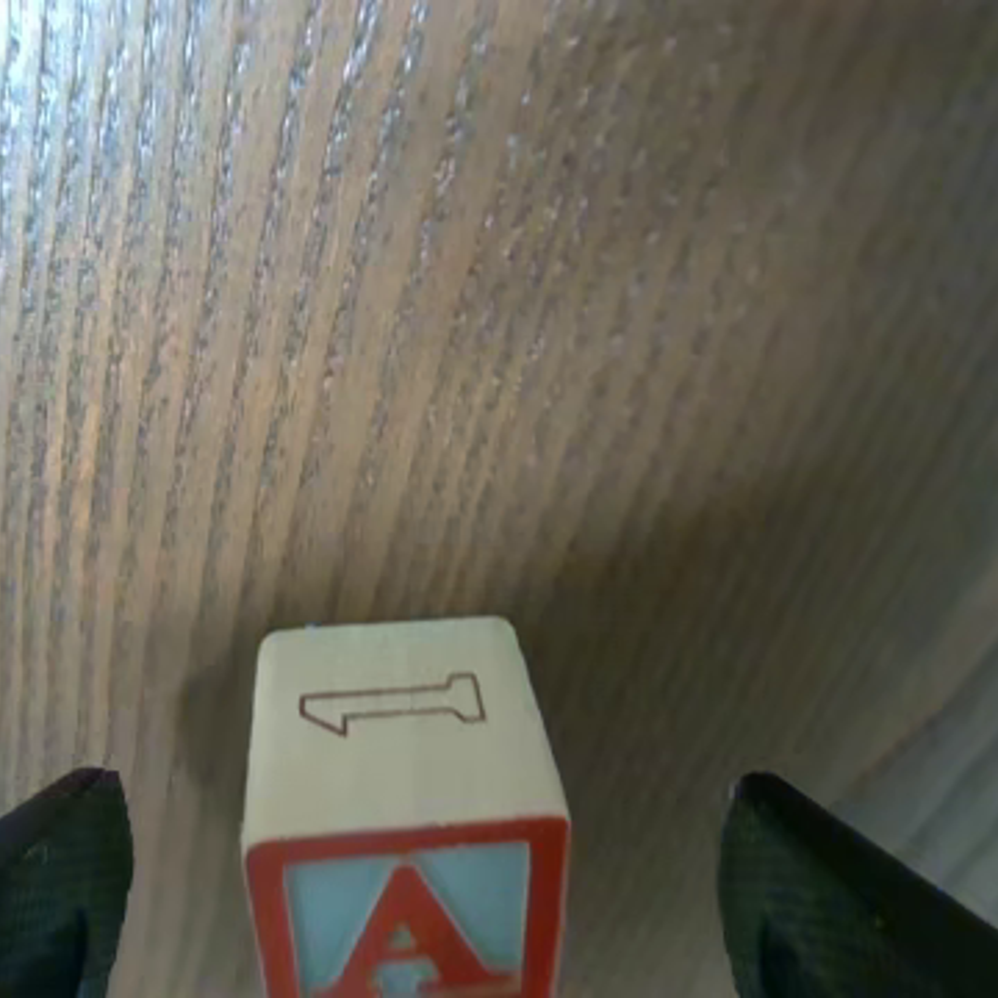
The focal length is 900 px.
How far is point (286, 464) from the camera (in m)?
0.094
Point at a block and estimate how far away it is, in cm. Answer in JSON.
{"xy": [406, 819], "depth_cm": 8.0}
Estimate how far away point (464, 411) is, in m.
0.093
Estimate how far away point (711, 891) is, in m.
0.135
